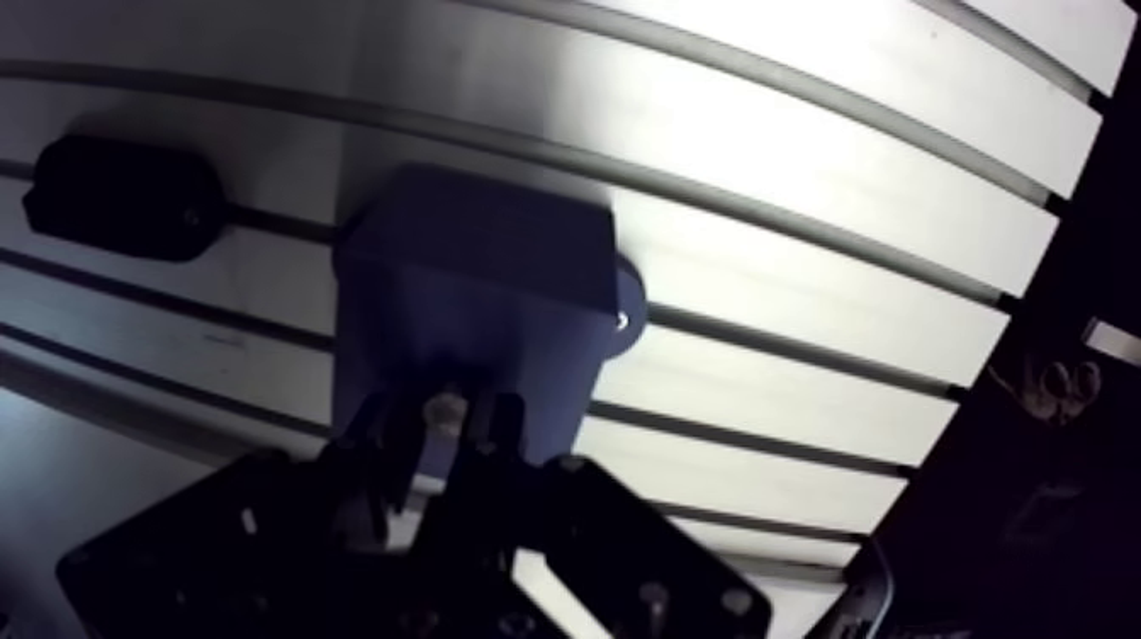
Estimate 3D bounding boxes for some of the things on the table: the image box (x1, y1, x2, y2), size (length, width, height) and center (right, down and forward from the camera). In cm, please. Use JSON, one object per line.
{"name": "black plastic part", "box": [24, 136, 229, 262], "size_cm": [9.9, 4.3, 2.6], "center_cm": [-18.2, -5.1, 21.5]}

